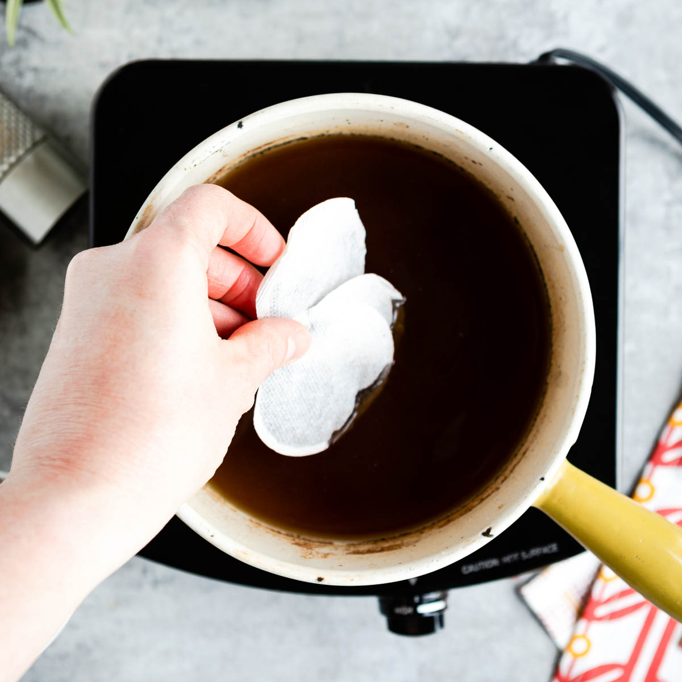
- How wide must the gripper open to fit around the induction cooktop located at (470, 92)?
A) 13.9 cm
B) 8.0 cm
C) 24.0 cm
D) 41.5 cm
- C
- What's the camera's distance to the induction cooktop located at (470, 92)?
A) 39.8 cm
B) 16.3 cm
C) 25.5 cm
D) 10.4 cm
- A
